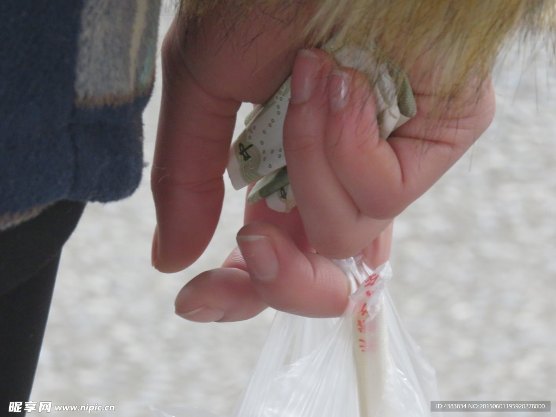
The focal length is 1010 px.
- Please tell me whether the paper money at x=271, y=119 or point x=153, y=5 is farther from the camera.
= paper money at x=271, y=119
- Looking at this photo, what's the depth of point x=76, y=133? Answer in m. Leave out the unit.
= 0.28
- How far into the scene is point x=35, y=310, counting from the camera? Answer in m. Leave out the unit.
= 0.35
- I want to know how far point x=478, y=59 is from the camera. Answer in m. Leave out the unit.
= 0.28
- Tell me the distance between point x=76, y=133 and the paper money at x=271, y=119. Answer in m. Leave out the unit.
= 0.08
